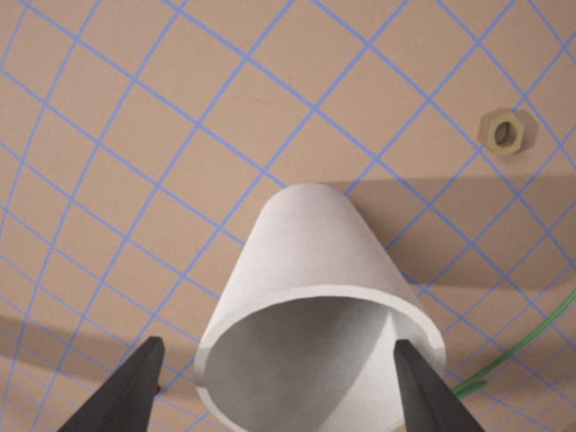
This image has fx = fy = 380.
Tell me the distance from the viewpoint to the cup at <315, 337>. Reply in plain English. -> I'd say 155 millimetres.
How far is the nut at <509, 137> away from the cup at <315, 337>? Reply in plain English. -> Around 129 millimetres, point to point.
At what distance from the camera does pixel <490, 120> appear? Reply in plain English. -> Roughly 150 millimetres.
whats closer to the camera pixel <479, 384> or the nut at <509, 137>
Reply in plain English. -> The nut at <509, 137> is closer.
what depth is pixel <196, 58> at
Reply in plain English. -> That's 151 millimetres.
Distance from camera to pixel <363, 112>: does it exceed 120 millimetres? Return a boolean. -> true
